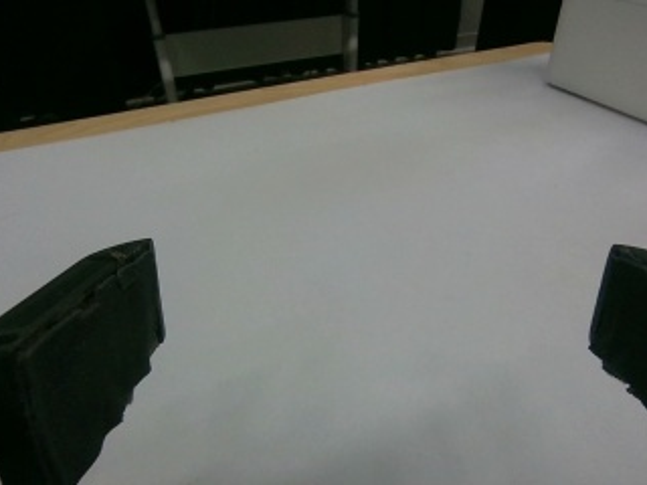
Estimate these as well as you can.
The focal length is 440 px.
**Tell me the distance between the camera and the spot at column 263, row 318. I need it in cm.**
About 21.1 cm

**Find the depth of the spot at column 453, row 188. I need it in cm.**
About 30.0 cm

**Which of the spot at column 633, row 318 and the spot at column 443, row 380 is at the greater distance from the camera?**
The spot at column 443, row 380

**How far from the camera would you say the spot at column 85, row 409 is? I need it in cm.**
About 6.6 cm

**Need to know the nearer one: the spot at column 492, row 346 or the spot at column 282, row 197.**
The spot at column 492, row 346

